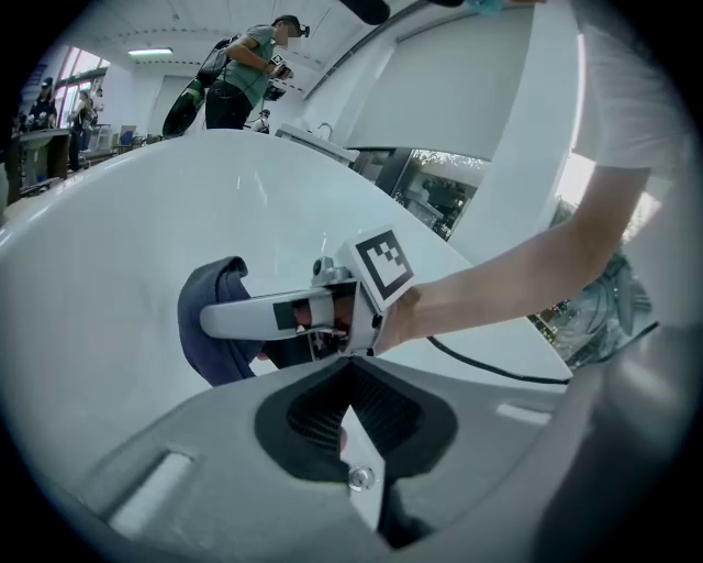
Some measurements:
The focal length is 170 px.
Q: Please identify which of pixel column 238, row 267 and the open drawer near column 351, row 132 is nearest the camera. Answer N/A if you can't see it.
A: N/A
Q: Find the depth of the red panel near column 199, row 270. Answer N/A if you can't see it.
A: N/A
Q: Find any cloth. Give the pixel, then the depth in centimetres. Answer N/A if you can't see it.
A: column 198, row 300, 10.1 centimetres
